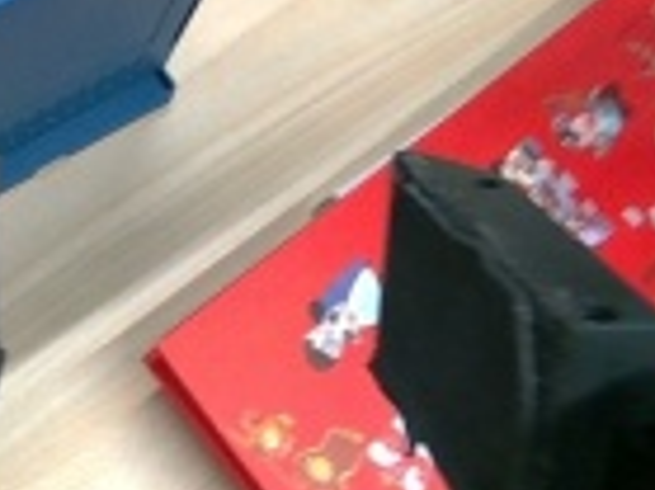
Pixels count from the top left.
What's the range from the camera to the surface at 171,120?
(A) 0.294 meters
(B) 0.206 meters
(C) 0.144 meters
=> (A) 0.294 meters
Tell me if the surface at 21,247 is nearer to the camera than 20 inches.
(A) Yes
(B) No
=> (A) Yes
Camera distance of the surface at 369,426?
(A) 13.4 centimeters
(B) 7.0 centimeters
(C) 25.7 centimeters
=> (C) 25.7 centimeters
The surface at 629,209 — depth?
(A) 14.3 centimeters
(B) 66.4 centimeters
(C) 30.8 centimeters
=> (C) 30.8 centimeters
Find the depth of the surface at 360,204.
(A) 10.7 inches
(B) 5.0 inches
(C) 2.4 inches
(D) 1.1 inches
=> (A) 10.7 inches
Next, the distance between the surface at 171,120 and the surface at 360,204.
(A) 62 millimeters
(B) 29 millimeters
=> (A) 62 millimeters
